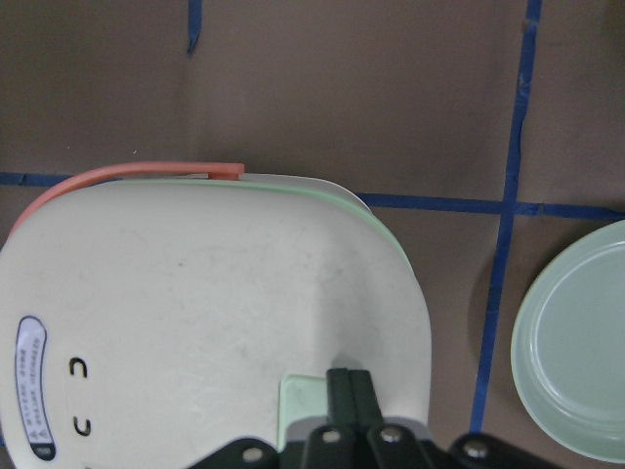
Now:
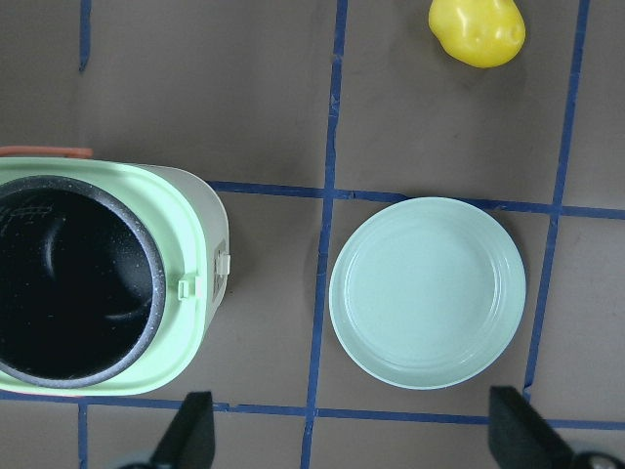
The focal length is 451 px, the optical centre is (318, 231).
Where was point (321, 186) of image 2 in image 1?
[499, 198]
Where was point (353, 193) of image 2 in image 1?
[541, 208]
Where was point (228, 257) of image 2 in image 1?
hidden
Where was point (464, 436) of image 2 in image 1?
out of view
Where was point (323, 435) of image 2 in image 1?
out of view
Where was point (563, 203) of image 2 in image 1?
out of view
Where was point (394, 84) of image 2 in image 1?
[607, 59]
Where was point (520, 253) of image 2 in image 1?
out of view
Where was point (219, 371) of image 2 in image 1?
hidden
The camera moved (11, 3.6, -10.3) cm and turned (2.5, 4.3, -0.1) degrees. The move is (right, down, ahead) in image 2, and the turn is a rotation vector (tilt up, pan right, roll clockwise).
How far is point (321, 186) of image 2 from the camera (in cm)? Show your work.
Same point in image 1: (499, 198)
Lens distortion: small
Corrected for the turn = (499, 198) rotated by (-2.5, -4.3, 0.1) degrees = (460, 219)
Parallax in x = 460 − 321 = 139 px
Pixels from centre = 460 − 318 = 142 px
Depth = (focal length × move right − pixels from centre × move ahead) ÷ parallax = (451 × 11 − 142 × (-10.3)) ÷ 139 = (4961 − (-1462.6)) ÷ 139 = 6423.6 ÷ 139 = 46.2 cm
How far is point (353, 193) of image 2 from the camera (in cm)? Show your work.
Same point in image 1: (541, 208)
Lens distortion: small
Corrected for the turn = (541, 208) rotated by (-2.5, -4.3, 0.1) degrees = (500, 228)
Parallax in x = 500 − 353 = 147 px
Pixels from centre = 500 − 318 = 182 px
Depth = (focal length × move right − pixels from centre × move ahead) ÷ parallax = (451 × 11 − 182 × (-10.3)) ÷ 147 = (4961 − (-1874.6)) ÷ 147 = 6835.6 ÷ 147 = 46.5 cm
